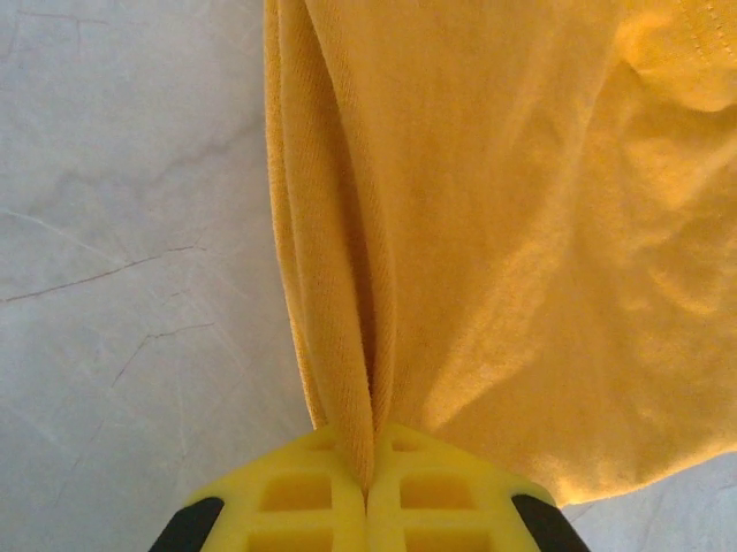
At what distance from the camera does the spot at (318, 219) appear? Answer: approximately 0.083 m
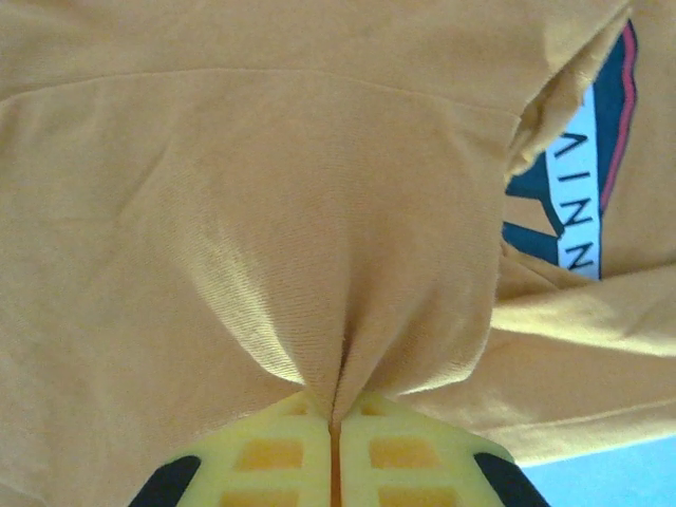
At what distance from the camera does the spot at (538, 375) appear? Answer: approximately 0.156 m
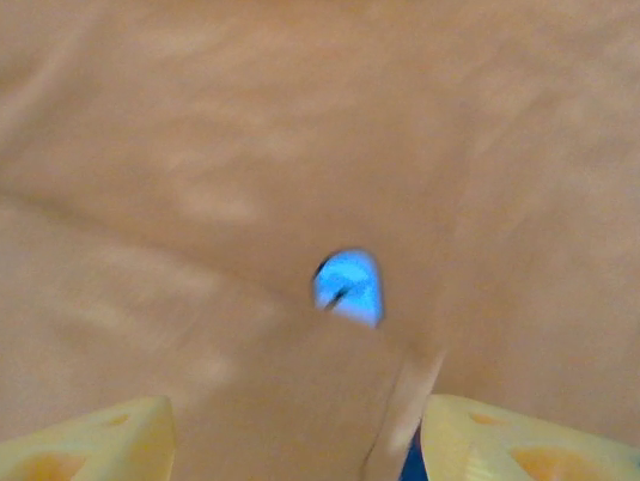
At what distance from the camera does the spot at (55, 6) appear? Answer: approximately 0.143 m
